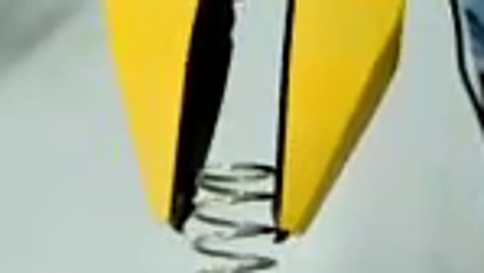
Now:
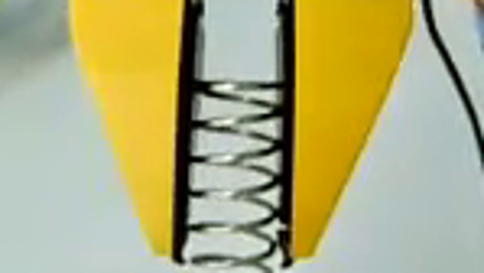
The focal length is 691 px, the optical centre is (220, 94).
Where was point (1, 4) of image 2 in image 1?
out of view
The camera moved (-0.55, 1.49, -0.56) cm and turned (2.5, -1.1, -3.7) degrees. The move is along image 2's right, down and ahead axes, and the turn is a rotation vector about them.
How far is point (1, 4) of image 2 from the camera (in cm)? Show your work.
In image 1: out of view, so can't triangulate
Depth by eye: about 85.8 cm
